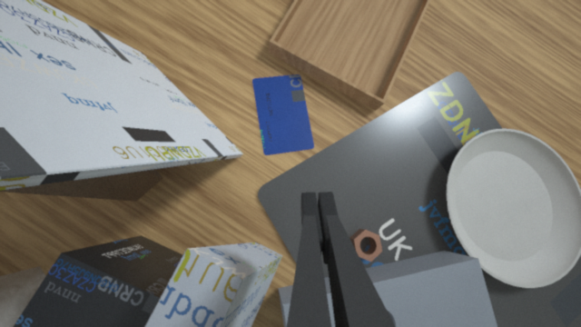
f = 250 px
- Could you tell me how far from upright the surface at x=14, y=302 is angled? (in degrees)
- About 0 deg.
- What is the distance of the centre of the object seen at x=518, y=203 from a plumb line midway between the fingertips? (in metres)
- About 0.245 metres.
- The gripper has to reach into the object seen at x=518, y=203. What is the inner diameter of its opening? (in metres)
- About 0.158 metres.
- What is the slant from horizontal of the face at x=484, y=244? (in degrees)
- About 1 deg.
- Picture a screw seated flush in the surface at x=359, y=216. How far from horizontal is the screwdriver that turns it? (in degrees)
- About 90 deg.
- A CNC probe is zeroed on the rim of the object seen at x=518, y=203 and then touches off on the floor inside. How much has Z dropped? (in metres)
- About 0.015 metres.
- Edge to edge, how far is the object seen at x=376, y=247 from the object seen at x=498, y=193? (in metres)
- About 0.075 metres.
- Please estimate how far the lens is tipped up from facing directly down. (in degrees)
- About 13 deg.
